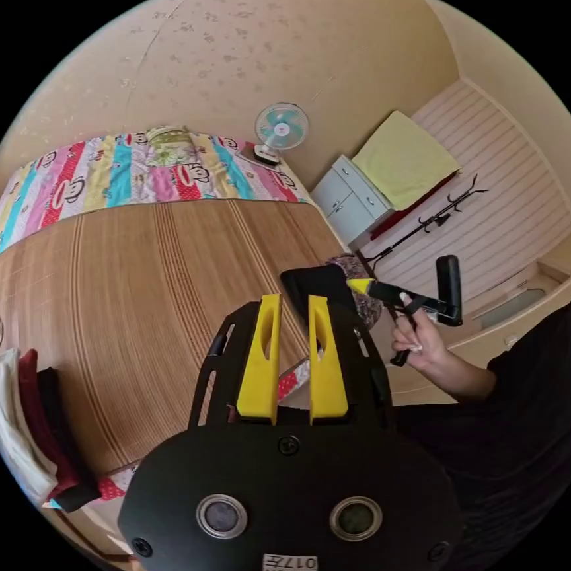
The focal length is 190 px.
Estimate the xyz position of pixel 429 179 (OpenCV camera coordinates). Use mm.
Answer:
(1550, -1219, 1481)

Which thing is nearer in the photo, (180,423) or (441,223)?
(180,423)

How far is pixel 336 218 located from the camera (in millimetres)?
2278

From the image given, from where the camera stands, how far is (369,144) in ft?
5.779

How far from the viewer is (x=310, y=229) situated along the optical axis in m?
1.133

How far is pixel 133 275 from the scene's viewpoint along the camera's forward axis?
1.729 ft

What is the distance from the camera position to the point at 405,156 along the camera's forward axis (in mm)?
1556

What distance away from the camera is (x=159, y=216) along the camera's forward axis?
665 millimetres

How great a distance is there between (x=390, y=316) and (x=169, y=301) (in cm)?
275.6

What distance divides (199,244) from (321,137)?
1.867 meters

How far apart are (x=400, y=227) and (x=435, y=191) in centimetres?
65.6

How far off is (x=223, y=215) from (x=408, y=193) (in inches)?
80.76

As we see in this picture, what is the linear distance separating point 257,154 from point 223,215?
838 millimetres

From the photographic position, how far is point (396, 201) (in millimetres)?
1850

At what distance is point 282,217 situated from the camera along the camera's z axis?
104.4 cm

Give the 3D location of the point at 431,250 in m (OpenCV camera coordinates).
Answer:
(1.826, -0.484, 1.872)

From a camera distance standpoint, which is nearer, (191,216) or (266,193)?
(191,216)

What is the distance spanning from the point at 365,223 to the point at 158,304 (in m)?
2.160

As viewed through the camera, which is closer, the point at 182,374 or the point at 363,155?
the point at 182,374

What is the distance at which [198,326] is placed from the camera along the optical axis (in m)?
0.574

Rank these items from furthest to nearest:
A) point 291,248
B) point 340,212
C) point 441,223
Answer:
1. point 340,212
2. point 441,223
3. point 291,248

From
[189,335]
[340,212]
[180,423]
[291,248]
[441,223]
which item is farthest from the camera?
[340,212]

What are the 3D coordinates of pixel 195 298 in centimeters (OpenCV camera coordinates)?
(-31.4, 4.1, 61.0)
